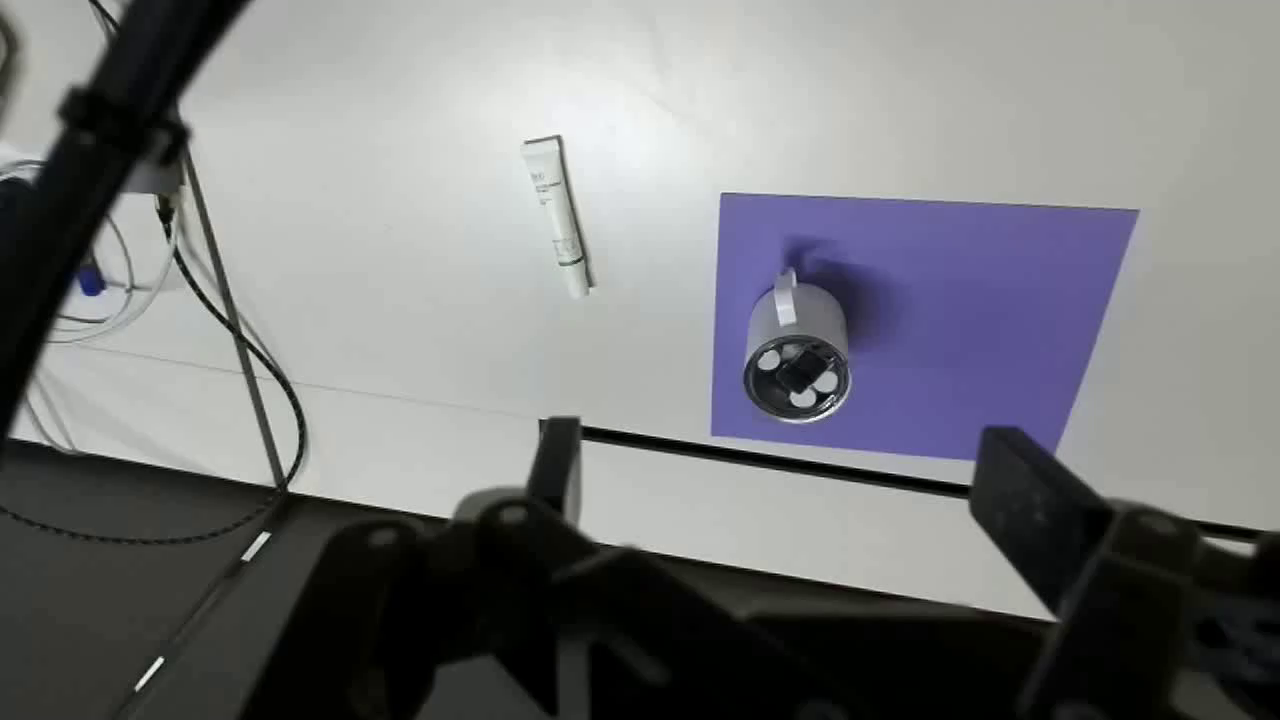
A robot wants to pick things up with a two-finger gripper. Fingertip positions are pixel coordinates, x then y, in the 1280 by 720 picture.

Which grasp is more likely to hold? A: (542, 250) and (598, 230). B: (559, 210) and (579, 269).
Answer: A

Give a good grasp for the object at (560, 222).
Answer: [[547, 239], [588, 230]]

